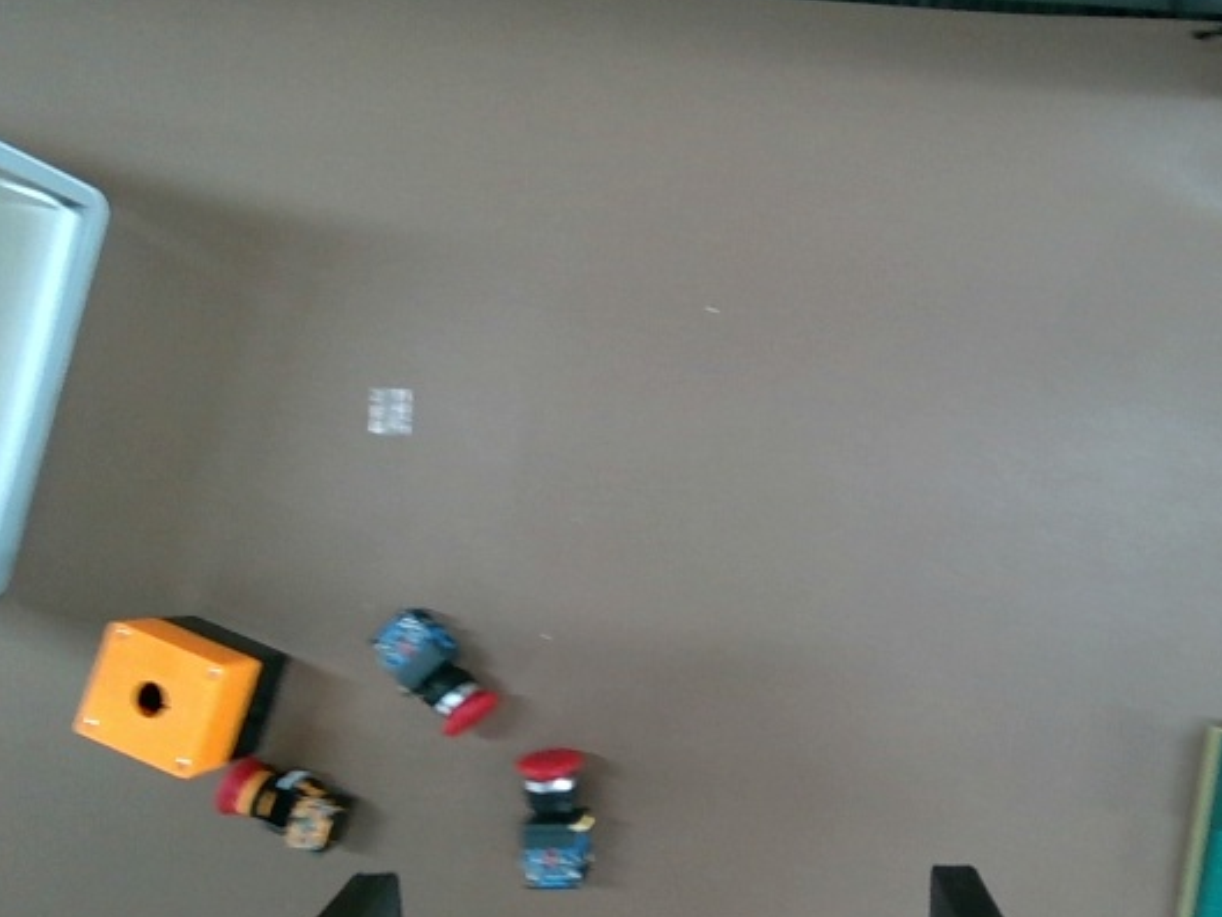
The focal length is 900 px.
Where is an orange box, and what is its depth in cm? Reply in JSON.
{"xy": [181, 691], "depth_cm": 52.5}
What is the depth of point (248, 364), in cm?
58.5
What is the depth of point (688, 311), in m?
0.546
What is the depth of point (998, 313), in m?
0.522
